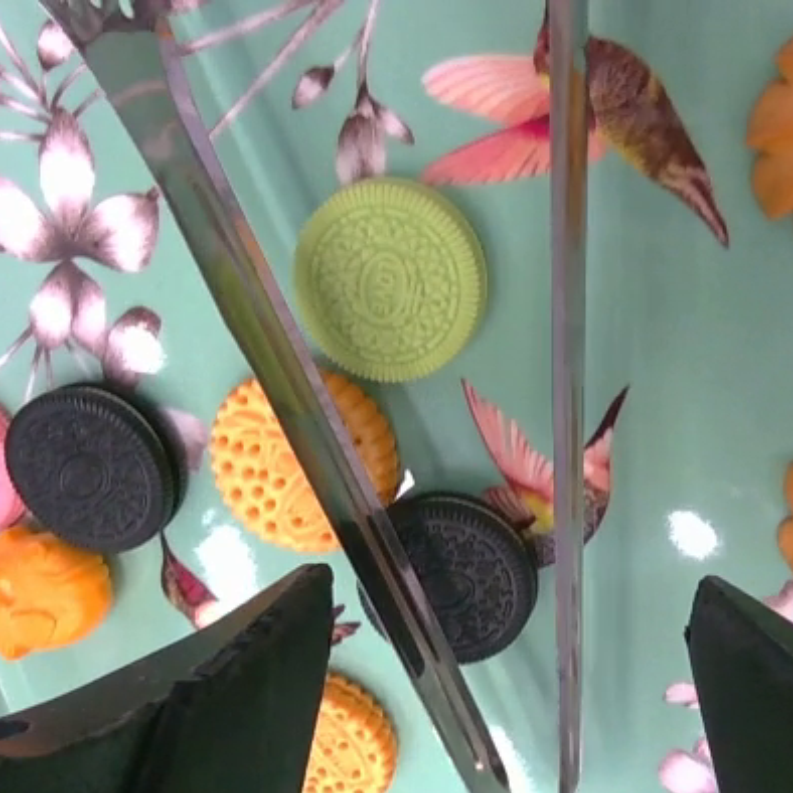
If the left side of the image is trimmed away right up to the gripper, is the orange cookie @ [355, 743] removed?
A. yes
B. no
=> A
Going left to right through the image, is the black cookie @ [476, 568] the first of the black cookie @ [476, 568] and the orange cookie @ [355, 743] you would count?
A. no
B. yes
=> A
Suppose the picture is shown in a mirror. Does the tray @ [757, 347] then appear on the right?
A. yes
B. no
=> B
